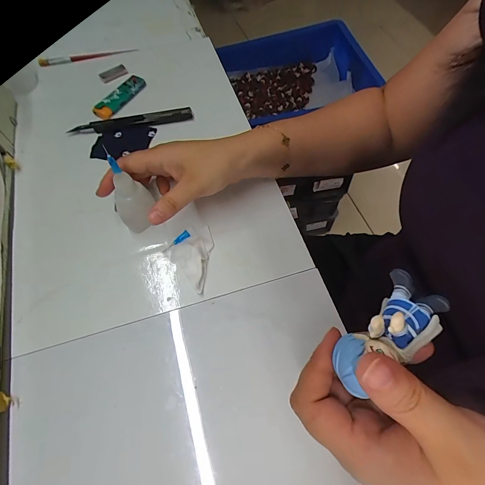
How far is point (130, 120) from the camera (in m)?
0.376
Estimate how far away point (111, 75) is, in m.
0.419
